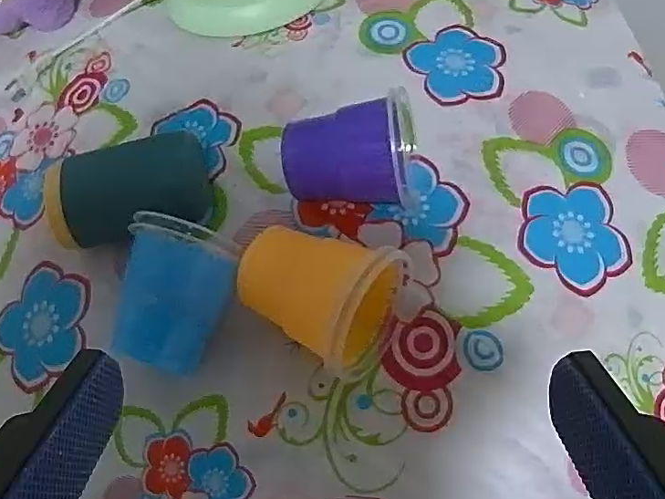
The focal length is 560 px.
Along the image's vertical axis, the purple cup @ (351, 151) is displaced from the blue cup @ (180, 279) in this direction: up.
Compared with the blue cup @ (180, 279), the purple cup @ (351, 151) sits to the right in the photo.
